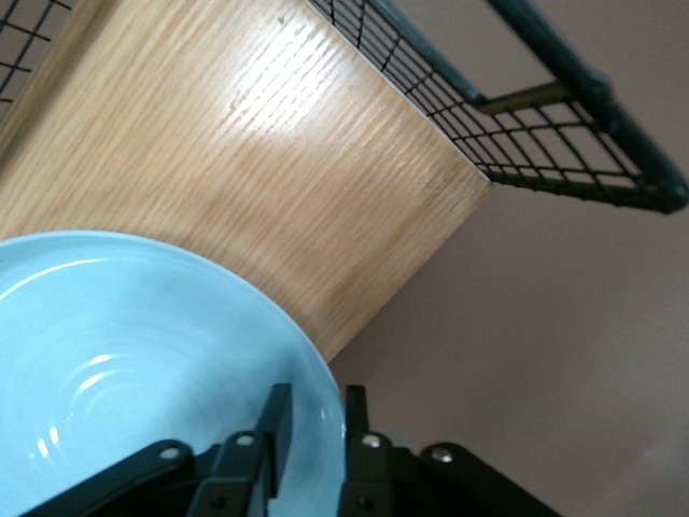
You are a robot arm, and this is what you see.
Query: Distance, the plate near (129,355) to the surface at (307,284)? Use inches. Round it.
Result: 3 in
Query: quick q: the surface at (117,377) under 10 in from the cam?
Result: yes
Query: I'd like the distance from the camera to the surface at (657,205). Use inches. Round it.
Result: 3 in
Query: Distance, the surface at (205,242) to the surface at (670,355)? Use inches. Round it.
Result: 16 in
Query: What distance separates the surface at (205,242) from the camera? Use inches. Round it.
Result: 6 in
Query: Estimate the distance between the camera and the plate near (129,355). Use inches. Round it.
Result: 6 in
